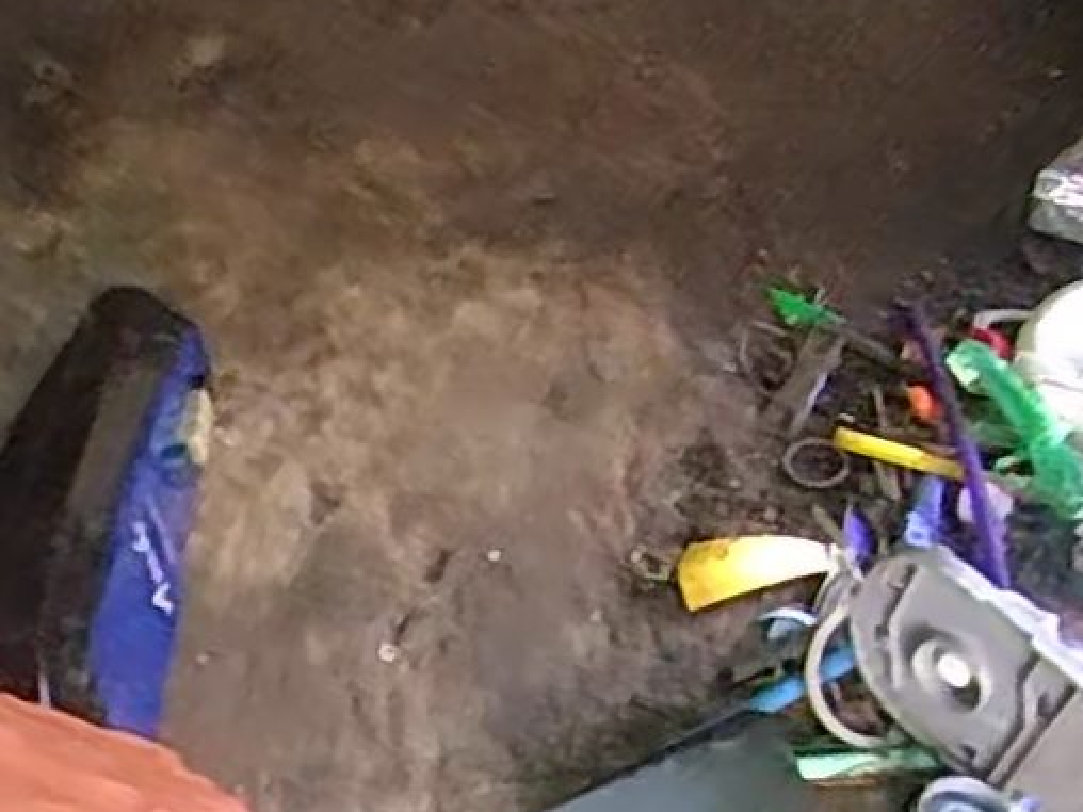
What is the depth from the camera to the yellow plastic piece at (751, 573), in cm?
58.2
